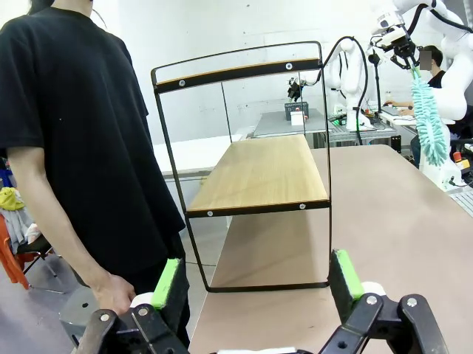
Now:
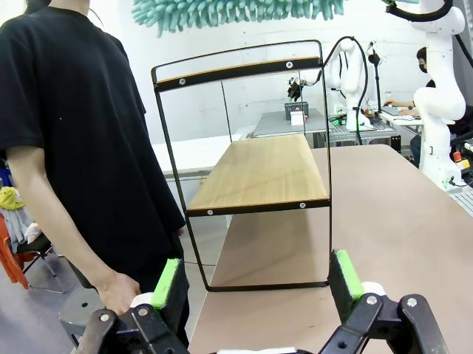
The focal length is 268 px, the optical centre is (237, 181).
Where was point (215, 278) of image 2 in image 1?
[215, 279]
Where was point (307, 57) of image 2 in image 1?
[307, 59]
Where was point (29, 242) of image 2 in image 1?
[29, 242]
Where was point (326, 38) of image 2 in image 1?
[326, 38]
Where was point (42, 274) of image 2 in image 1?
[42, 275]
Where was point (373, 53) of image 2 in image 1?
[373, 53]
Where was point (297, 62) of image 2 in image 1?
[297, 63]
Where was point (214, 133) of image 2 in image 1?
[215, 134]
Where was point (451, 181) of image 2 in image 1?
[451, 181]
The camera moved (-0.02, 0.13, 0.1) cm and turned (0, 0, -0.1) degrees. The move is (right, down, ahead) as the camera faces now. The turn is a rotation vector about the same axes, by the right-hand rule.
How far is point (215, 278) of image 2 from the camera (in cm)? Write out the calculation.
In image 1: (215, 279)
Lens distortion: too large to triangulate
Depth: about 45.9 cm
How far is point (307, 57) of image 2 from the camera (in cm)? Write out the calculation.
In image 1: (307, 59)
Lens distortion: too large to triangulate
Depth: about 27.4 cm
